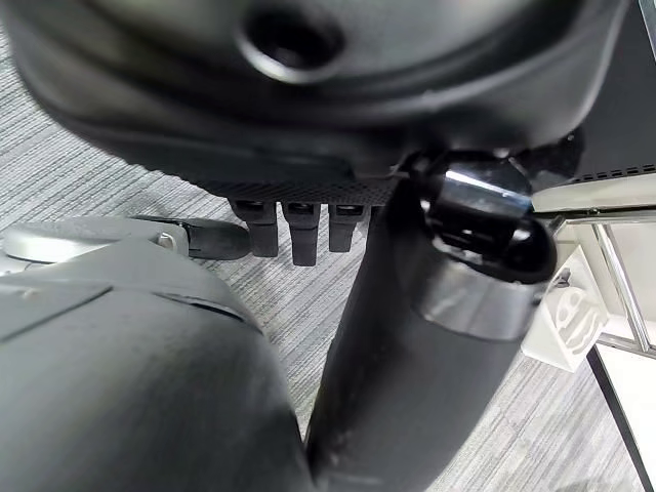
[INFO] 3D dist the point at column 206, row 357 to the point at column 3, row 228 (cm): 61
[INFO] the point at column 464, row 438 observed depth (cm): 7
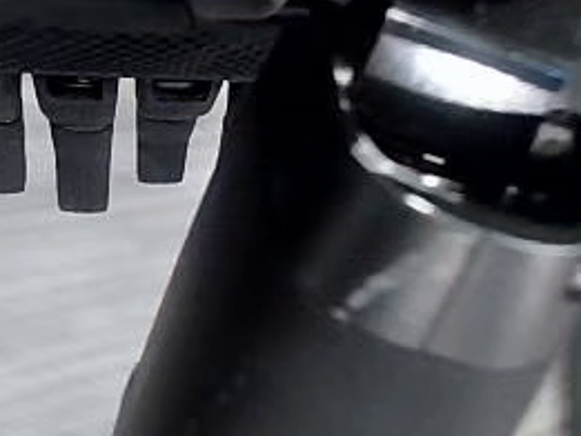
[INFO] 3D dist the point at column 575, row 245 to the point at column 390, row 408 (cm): 2
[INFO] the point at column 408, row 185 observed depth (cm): 6
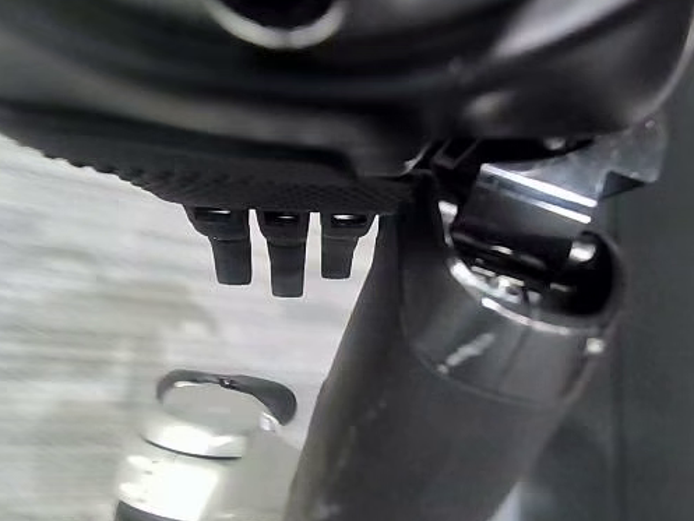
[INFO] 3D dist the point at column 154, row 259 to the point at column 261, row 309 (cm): 17
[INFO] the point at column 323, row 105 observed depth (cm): 5
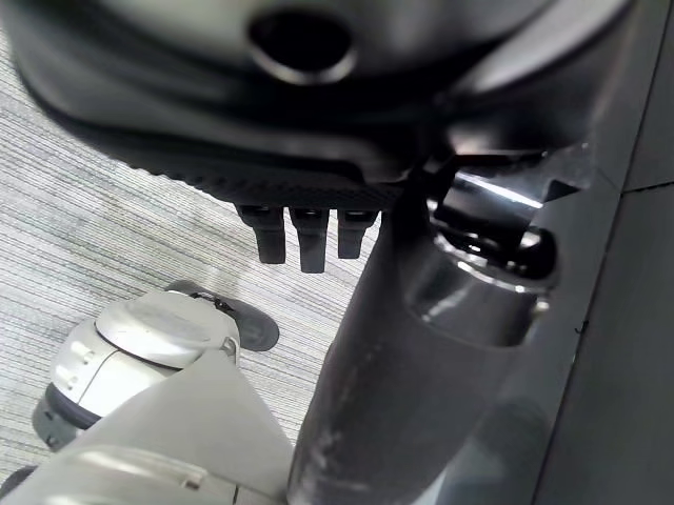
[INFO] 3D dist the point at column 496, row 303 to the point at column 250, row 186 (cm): 6
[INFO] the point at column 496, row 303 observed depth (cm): 5
